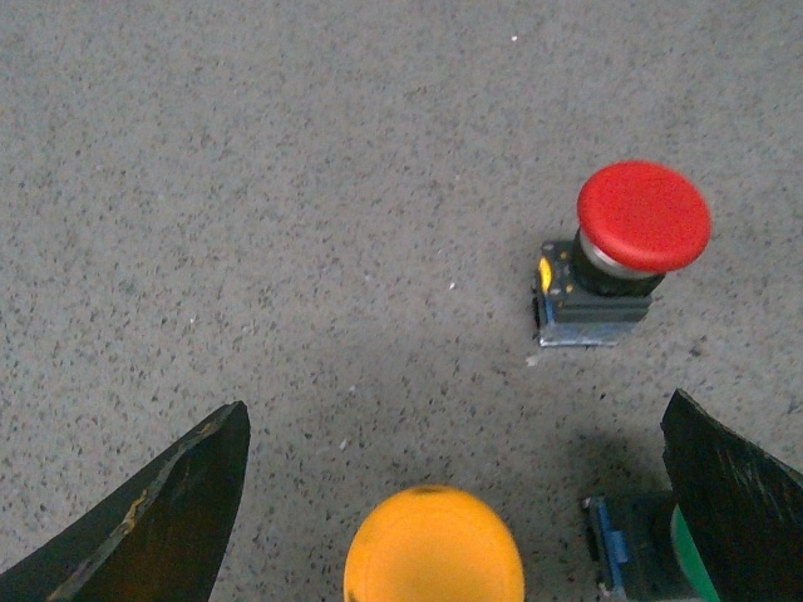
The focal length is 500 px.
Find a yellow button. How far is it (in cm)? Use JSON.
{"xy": [433, 546], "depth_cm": 10.5}
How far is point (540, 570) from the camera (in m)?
0.167
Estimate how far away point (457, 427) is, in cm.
19.0
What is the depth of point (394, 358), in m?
0.203
